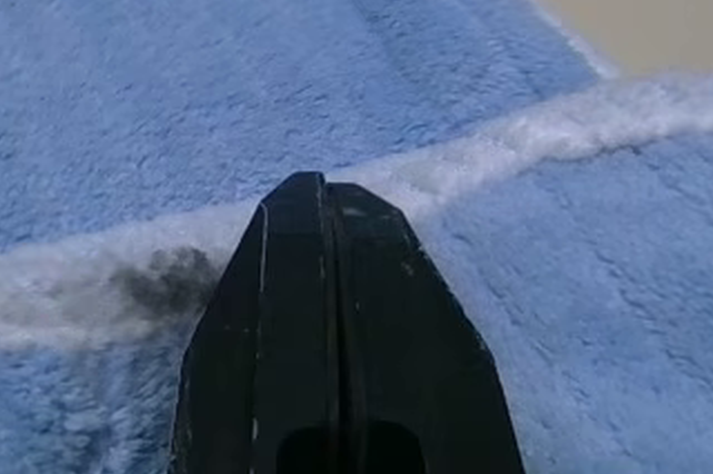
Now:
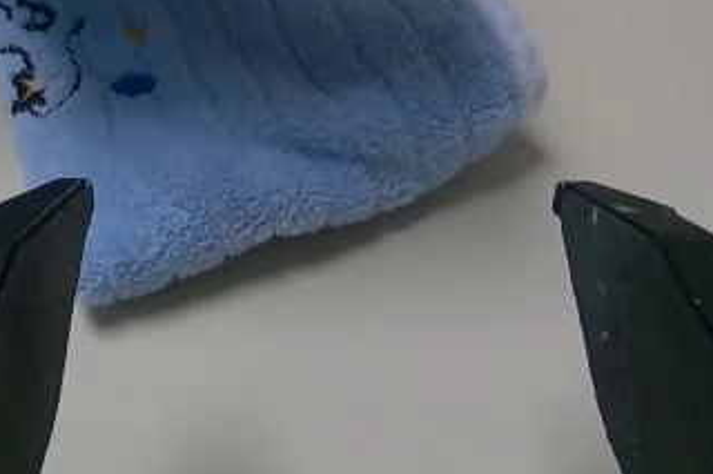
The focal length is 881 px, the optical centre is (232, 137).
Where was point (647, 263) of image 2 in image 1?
on the gripper
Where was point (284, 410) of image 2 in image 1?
out of view
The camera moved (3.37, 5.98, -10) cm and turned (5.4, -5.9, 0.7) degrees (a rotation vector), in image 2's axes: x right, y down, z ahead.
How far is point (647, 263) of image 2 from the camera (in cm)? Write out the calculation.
Same point in image 1: it moves with the camera, so can't triangulate
Depth ~ 9.3 cm
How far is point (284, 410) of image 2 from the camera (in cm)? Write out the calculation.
Same point in image 1: out of view, so can't triangulate
Depth ~ 16.9 cm
